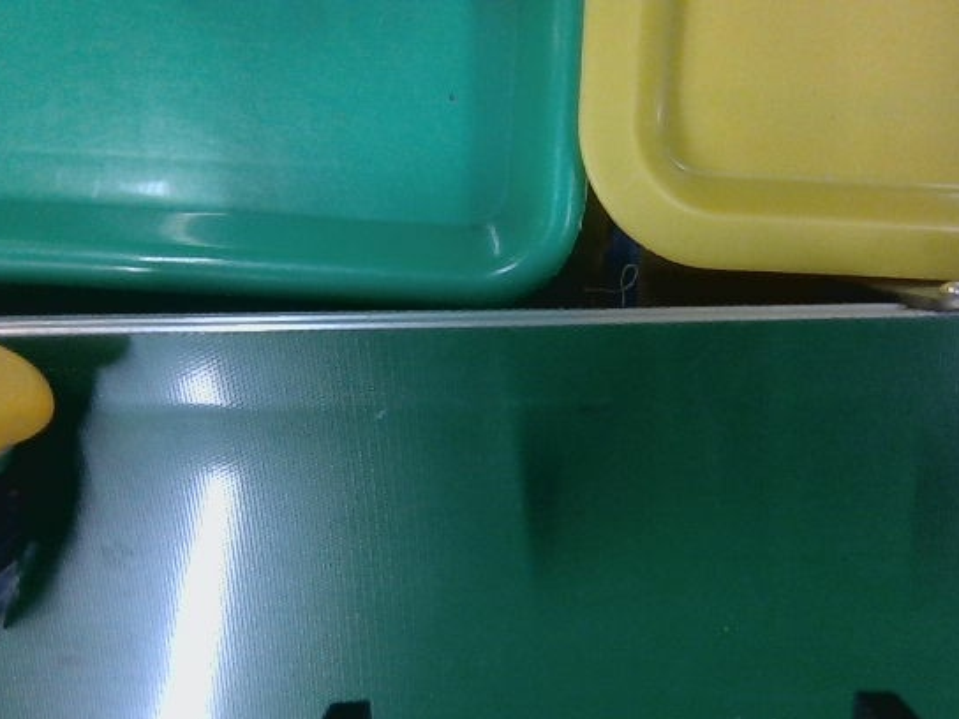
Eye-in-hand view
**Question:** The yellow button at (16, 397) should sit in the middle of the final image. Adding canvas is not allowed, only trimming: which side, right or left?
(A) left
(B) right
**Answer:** B

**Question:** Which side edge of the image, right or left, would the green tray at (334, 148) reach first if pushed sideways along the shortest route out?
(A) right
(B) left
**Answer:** B

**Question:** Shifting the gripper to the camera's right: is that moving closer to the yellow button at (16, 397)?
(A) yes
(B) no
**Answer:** B

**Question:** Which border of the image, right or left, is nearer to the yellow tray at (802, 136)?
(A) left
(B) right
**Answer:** B

